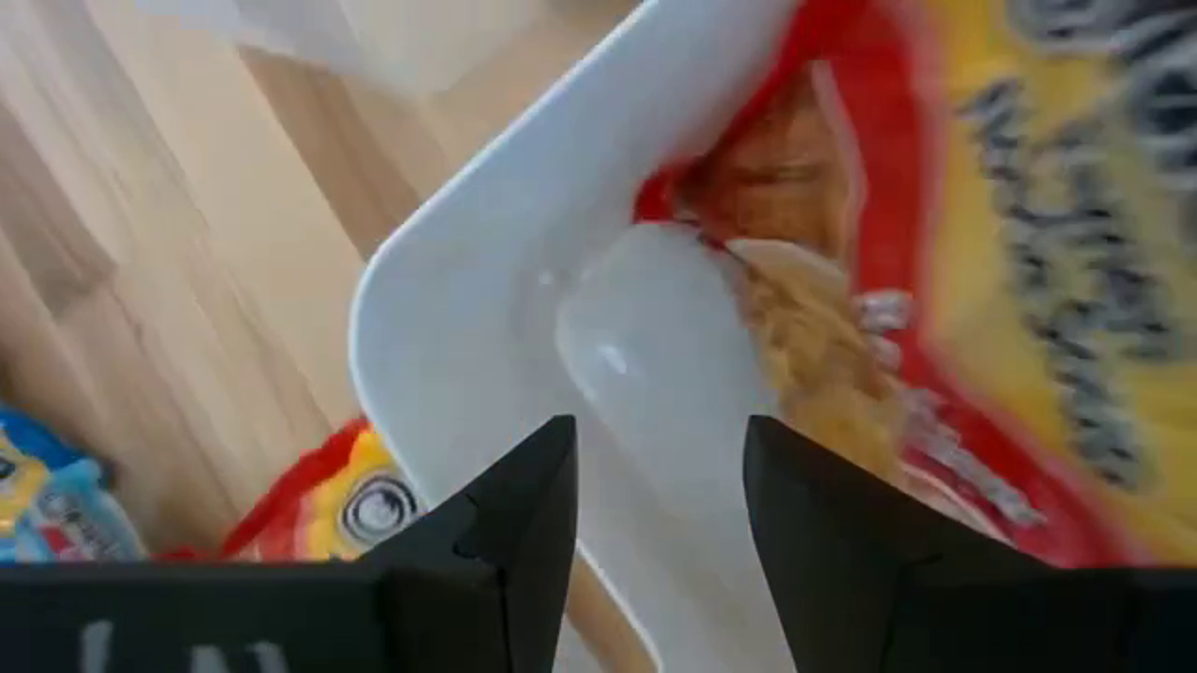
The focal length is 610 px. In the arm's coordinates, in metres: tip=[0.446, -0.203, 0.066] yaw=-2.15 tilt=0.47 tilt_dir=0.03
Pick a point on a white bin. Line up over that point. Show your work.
White bin: pixel (462, 380)
Where the gripper would land: (703, 411)
Offset right in the picture ≈ -0.047 m
Offset up in the picture ≈ 0.010 m
Picture right, in the arm's axes = (cos(yaw), sin(yaw)) = (cos(-2.15), sin(-2.15)) = (-0.547, -0.837)
Picture up, in the arm's axes = (-sin(yaw), cos(yaw)) = (0.837, -0.547)
Move = offset right × picture right + offset up × picture up = -0.047 × (-0.547, -0.837) + 0.010 × (0.837, -0.547) = (0.034, 0.034) m
New position = tip + move = (0.446, -0.203) + (0.034, 0.034) = (0.480, -0.169) m
Length of the move = √(0.034² + 0.034²) = 0.048 m
Lined up already (within 0.02 m)? 0.048 ≥ 0.02, so no
